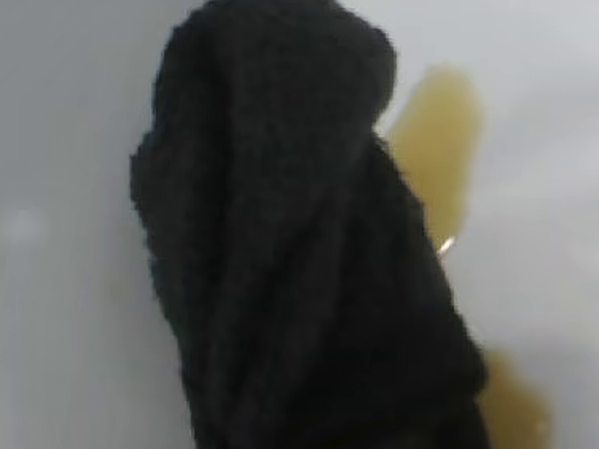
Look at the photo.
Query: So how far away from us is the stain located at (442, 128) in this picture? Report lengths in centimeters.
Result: 13.8
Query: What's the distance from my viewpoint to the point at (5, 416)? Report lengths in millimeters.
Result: 142
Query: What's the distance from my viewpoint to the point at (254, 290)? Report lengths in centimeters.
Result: 10.0
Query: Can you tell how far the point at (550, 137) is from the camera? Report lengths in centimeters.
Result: 13.5
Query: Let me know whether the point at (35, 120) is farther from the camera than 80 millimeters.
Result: yes
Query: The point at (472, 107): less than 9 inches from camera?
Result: yes
